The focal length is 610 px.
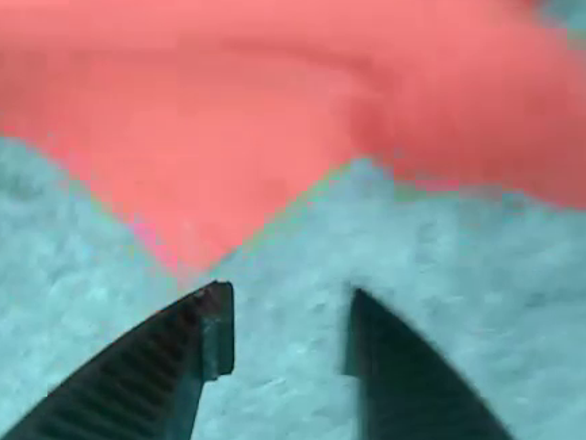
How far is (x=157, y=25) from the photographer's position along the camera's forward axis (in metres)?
0.15

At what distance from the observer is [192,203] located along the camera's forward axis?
17.8 cm

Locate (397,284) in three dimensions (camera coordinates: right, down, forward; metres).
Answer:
(0.032, 0.020, 0.191)

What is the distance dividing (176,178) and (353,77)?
57mm

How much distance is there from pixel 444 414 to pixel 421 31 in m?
0.10

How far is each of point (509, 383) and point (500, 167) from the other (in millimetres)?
81

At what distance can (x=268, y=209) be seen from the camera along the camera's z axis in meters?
0.18

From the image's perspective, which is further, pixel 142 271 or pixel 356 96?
pixel 142 271

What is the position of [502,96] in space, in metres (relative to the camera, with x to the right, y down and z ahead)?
(0.055, -0.033, 0.162)

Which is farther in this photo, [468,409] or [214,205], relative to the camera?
[214,205]

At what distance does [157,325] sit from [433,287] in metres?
0.10

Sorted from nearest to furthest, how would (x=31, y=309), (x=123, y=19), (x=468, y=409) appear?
(x=468, y=409) < (x=123, y=19) < (x=31, y=309)

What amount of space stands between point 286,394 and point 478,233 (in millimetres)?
86

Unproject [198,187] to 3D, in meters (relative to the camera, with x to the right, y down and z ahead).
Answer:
(-0.027, -0.009, 0.175)

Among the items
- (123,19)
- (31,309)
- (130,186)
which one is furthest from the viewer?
(31,309)

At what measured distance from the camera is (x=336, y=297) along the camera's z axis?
194mm

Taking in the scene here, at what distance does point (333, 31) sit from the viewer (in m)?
0.15

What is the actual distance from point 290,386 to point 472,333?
0.06 m

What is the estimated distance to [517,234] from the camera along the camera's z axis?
182 millimetres

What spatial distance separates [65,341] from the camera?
203 millimetres

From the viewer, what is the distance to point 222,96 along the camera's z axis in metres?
0.16

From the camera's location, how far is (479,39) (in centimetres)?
15.5
